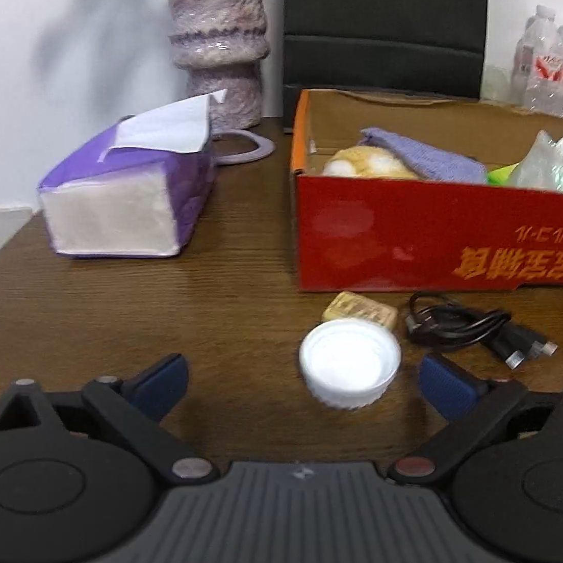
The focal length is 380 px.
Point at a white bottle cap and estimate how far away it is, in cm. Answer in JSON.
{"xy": [351, 358], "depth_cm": 15.6}
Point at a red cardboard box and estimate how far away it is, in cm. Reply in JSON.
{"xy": [364, 234], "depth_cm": 18.9}
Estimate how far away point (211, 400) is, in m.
0.156
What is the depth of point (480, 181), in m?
0.256
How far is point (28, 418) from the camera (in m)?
0.073
